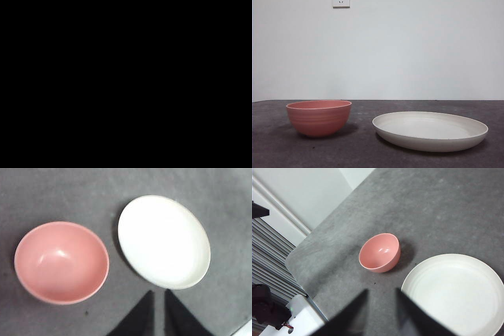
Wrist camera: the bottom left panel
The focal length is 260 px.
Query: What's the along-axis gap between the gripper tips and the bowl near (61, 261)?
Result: 25.6 centimetres.
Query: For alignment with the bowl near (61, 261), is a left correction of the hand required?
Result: Yes.
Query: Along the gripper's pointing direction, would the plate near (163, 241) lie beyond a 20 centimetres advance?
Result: Yes.
